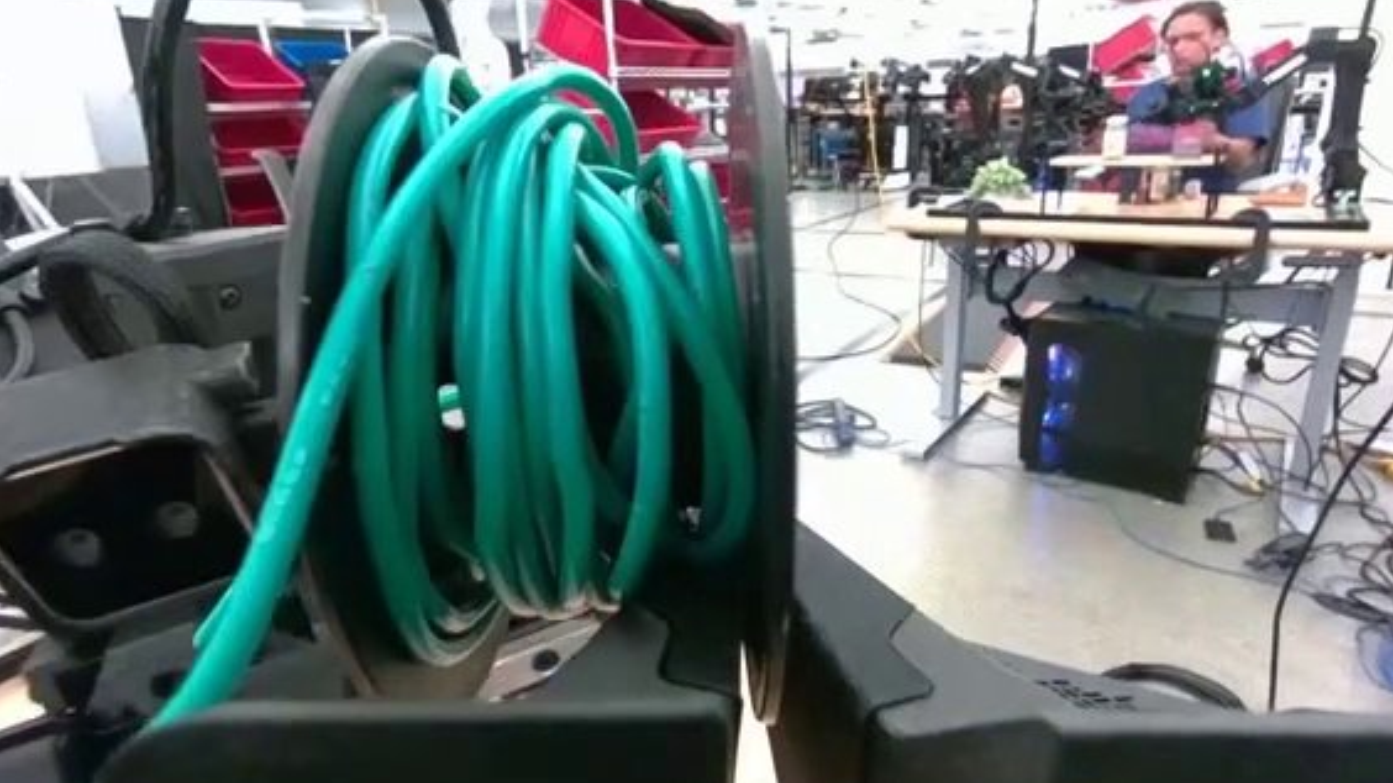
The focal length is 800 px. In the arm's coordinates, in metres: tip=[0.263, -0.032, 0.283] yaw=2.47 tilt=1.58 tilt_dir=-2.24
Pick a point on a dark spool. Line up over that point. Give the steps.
Dark spool: at (769, 369)
Spot straight below the gripper: (747, 533)
Error right in the picture ≈ 0.003 m
Error up in the picture ≈ -0.021 m (measured in the arm's xy plane; from this camera angle, the point appears above the landing spot)
Picture right, in the arm's axes = (cos(yaw), sin(yaw)) = (cos(2.47), sin(2.47)) = (-0.783, 0.622)
Picture up, in the arm's axes = (-sin(yaw), cos(yaw)) = (-0.622, -0.783)
Move = error right × picture right + error up × picture up = 0.003 × (-0.783, 0.622) + (-0.021) × (-0.622, -0.783) = (0.011, 0.018) m
Goal = tip + move = (0.263, -0.032) + (0.011, 0.018) = (0.274, -0.014) m
Length of the move = √(0.011² + 0.018²) = 0.021 m
Lined up already (within 0.02 m)? 0.021 ≥ 0.02, so no
